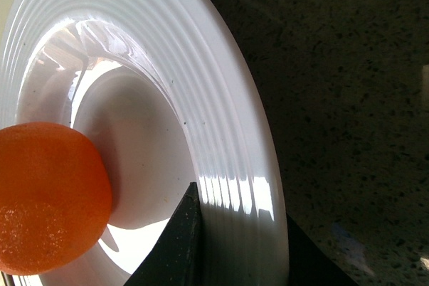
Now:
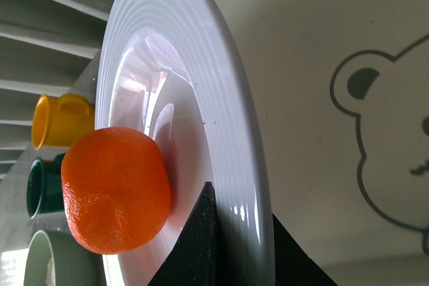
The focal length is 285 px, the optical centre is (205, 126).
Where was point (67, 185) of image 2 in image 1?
moved
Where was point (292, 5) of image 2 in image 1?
out of view
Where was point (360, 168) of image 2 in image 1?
out of view
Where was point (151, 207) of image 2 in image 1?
moved
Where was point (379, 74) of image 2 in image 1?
out of view
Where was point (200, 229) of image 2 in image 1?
on the gripper
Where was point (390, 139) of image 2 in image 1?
out of view
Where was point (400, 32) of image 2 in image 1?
out of view
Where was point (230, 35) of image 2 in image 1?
moved
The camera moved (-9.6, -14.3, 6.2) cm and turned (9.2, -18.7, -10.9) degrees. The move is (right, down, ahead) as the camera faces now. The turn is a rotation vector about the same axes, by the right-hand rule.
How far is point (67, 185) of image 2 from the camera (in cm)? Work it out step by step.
Match in image 1: it moved, so can't triangulate
Estimated depth ≈ 14.0 cm
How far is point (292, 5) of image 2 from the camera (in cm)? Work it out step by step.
Match in image 1: out of view, so can't triangulate
Estimated depth ≈ 18.4 cm
